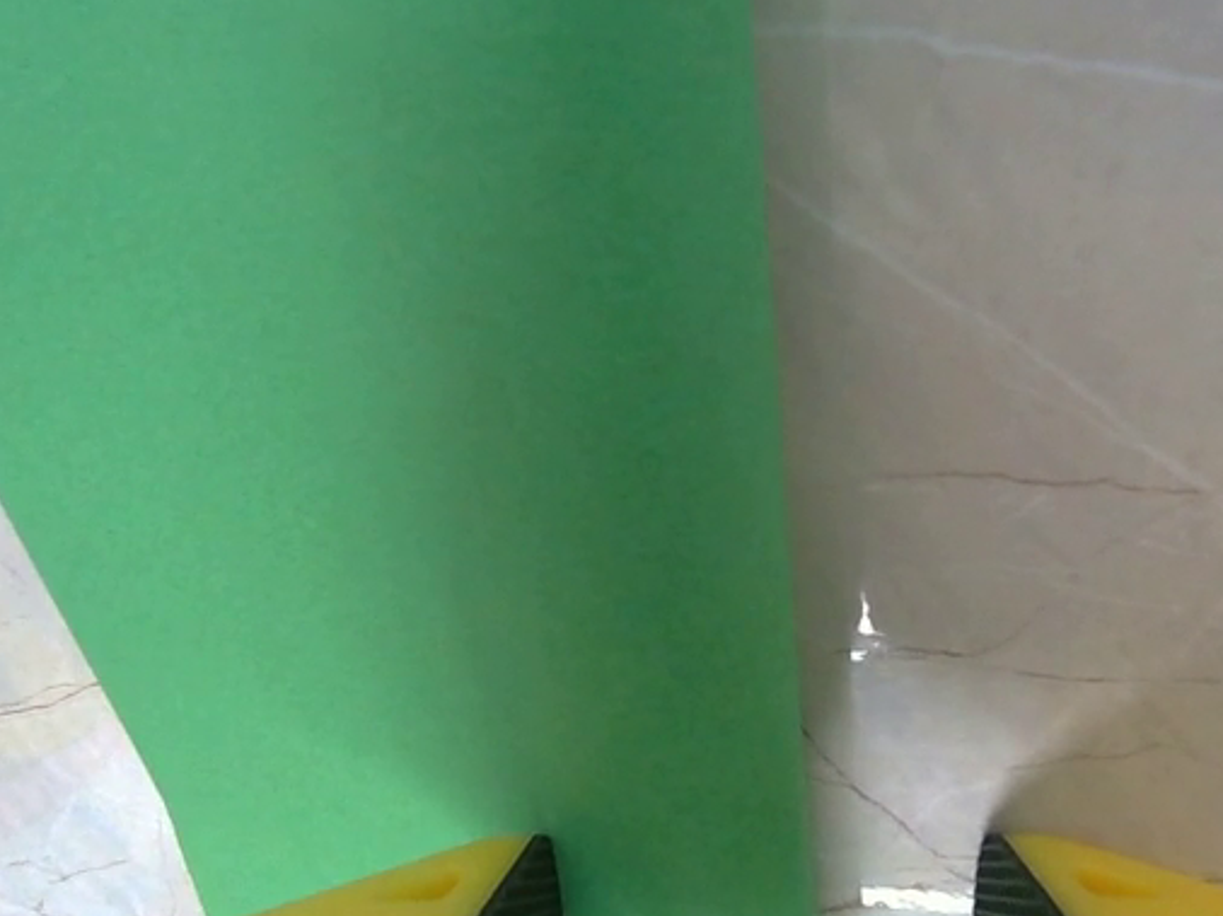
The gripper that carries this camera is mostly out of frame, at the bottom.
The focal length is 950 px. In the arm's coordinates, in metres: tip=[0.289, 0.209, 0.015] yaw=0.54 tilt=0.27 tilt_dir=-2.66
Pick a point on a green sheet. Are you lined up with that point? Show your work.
Green sheet: at (385, 448)
Spot straight below the gripper: (773, 864)
Error right in the image ≈ -0.034 m
Error up in the image ≈ 0.042 m
Image right, in the arm's axes = (cos(yaw), sin(yaw)) = (cos(0.54), sin(0.54)) = (0.858, 0.514)
Image up, in the arm's axes = (-sin(yaw), cos(yaw)) = (-0.514, 0.858)
Move = error right · image right + error up · image up = -0.034 · (0.858, 0.514) + 0.042 · (-0.514, 0.858) = (-0.051, 0.019) m
Goal = tip + move = (0.289, 0.209) + (-0.051, 0.019) = (0.238, 0.228) m
Length of the move = √((-0.051)² + 0.019²) = 0.054 m
Lined up (within 0.02 m)? 0.054 ≥ 0.02, so no
